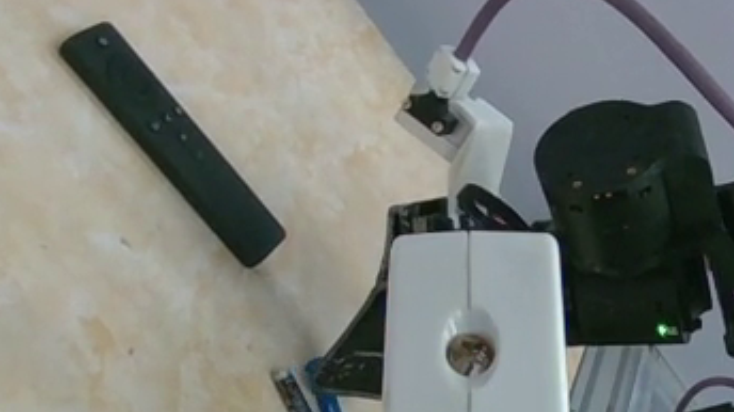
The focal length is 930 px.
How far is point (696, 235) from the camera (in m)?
0.40
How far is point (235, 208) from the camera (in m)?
0.52
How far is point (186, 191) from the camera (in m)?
0.50
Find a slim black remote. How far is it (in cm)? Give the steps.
Position in the image: (97, 52)
Opposite edges: (80, 33), (270, 252)
Span in the image = √((270 - 80)² + (252 - 33)²) = 290 px
True span ≈ 14.9 cm
Distance = focal length × true span / span in the image = 930 × 14.9 / 290 = 47.8 cm
